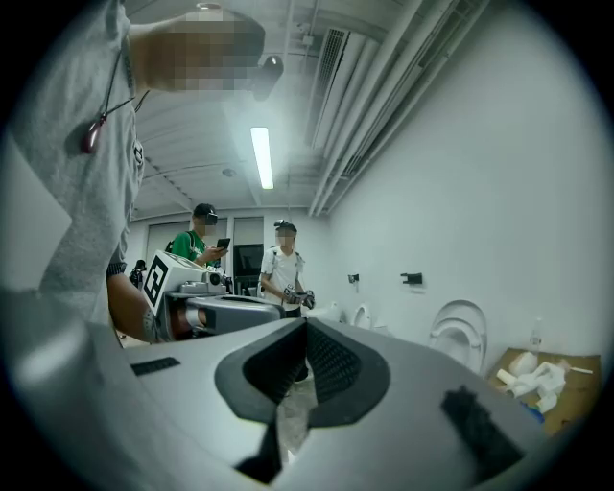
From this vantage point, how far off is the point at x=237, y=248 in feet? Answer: 10.6 ft.
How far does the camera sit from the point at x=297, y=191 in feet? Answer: 9.7 ft.
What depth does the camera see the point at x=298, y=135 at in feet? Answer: 5.3 ft.
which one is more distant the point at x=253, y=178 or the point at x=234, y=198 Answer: The point at x=234, y=198.
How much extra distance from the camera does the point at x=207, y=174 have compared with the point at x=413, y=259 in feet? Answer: 3.0 ft.
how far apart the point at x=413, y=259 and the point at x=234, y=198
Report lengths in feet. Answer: 11.1 ft.
